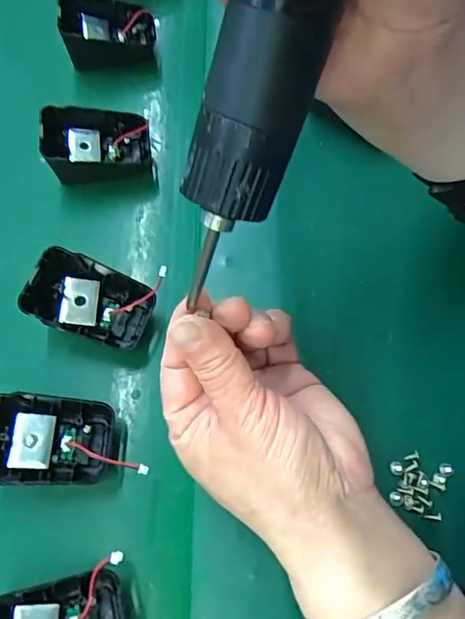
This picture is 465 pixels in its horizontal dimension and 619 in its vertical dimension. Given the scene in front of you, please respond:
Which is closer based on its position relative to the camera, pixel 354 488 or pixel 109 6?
pixel 354 488

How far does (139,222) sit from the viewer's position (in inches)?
13.65

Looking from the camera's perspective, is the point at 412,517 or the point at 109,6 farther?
the point at 109,6

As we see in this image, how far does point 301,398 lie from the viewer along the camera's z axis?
0.23 metres

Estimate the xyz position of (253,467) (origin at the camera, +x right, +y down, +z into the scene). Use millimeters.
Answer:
(8, 60, 196)

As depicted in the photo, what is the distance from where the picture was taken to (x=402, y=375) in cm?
31.6

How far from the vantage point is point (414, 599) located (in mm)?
188

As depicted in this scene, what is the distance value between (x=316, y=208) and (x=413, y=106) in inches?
5.50

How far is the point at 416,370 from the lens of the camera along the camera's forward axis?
1.042 feet

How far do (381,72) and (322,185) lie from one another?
0.477 ft

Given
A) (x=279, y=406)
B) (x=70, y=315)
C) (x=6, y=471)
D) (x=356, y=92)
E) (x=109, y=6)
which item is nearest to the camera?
(x=356, y=92)

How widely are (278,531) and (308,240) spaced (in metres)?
0.19

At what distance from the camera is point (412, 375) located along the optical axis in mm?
316

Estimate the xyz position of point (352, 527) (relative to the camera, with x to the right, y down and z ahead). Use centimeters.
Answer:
(4.6, 8.4, 19.9)

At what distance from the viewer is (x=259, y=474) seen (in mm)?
195

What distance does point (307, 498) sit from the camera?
0.19 m

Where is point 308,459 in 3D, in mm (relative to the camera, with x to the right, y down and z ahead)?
(29, 57, 197)

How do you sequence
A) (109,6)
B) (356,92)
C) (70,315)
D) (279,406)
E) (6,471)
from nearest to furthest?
(356,92)
(279,406)
(6,471)
(70,315)
(109,6)

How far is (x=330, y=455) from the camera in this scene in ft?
0.67

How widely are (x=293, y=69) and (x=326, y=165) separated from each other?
15.6cm

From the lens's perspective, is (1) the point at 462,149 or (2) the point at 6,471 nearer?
(1) the point at 462,149

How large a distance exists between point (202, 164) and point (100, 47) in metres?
0.26
